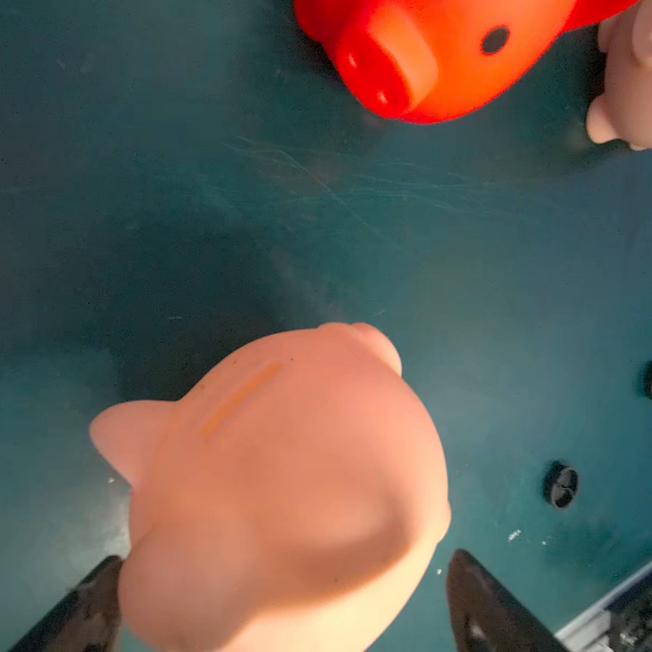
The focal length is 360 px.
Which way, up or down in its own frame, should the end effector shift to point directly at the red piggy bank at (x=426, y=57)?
up
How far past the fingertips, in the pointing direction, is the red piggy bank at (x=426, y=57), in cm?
around 8.5 cm
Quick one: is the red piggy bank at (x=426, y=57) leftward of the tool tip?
nope
